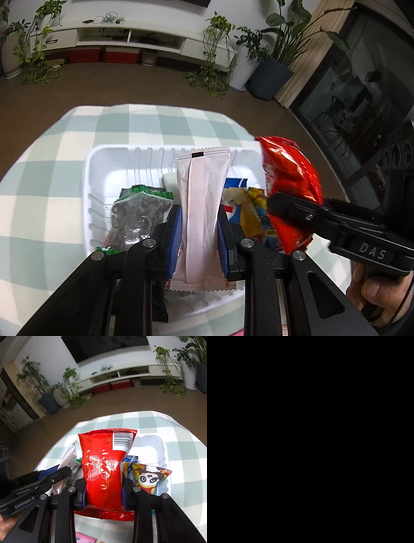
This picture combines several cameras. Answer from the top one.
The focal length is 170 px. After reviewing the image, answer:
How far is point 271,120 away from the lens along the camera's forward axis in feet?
5.497

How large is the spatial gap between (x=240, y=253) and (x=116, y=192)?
164mm

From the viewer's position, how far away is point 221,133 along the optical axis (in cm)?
33.9

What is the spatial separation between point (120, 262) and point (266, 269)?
0.217ft

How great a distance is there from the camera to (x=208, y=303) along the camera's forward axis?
126 mm

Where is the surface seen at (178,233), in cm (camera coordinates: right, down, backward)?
(-1.7, 3.9, -9.7)

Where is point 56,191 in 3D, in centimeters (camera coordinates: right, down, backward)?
(-17.7, 2.8, -14.5)

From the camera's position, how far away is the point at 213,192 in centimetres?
12.3

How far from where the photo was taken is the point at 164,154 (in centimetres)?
22.1

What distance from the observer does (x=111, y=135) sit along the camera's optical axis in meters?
0.230

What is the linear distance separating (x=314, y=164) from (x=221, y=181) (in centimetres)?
188.2

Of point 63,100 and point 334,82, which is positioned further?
point 334,82

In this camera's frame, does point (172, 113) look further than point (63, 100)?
No

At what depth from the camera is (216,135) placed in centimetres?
32.8

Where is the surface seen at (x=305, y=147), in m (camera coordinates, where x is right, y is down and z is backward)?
(1.119, -0.236, -1.733)

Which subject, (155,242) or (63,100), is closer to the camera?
(155,242)

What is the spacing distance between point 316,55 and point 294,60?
356mm

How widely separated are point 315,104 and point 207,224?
2.850m

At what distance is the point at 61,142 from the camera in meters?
0.181

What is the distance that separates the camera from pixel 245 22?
131.8 centimetres

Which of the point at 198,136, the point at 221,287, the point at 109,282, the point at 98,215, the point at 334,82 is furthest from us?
the point at 334,82

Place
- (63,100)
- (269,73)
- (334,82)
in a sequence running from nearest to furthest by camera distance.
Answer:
1. (63,100)
2. (269,73)
3. (334,82)

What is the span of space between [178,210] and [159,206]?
4.1cm
